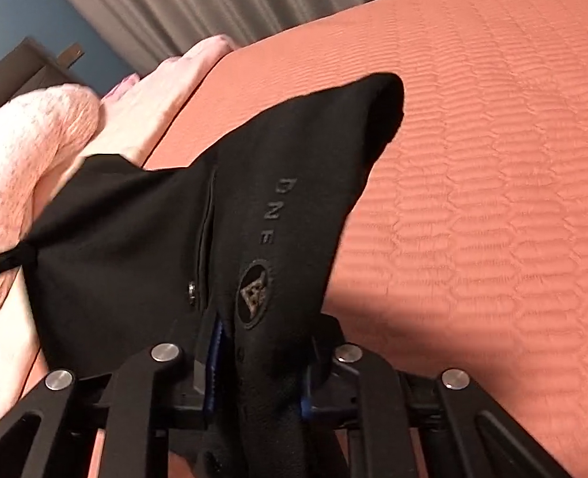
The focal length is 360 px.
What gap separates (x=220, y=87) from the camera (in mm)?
849

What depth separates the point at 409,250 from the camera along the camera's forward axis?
0.349 metres

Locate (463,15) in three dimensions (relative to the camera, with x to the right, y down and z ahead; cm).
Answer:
(35.1, -42.3, 54.5)

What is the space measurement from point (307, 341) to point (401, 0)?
0.907 metres

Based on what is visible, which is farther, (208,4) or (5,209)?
(208,4)

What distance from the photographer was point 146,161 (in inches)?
30.39

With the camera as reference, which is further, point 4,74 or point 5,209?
point 4,74

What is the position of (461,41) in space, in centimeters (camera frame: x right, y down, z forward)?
(30.3, -33.0, 50.3)

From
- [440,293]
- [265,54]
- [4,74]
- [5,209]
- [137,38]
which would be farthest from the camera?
[137,38]

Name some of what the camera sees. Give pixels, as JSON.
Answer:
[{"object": "pants", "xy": [260, 222]}]

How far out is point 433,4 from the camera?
0.625 m

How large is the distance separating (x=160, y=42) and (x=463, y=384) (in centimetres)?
180.6

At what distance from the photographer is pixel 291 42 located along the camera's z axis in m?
0.835

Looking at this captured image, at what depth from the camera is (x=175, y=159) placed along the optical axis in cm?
70.3

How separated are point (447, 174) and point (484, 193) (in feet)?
0.176

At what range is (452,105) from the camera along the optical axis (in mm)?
432

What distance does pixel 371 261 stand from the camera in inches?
14.30

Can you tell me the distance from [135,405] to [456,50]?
630mm
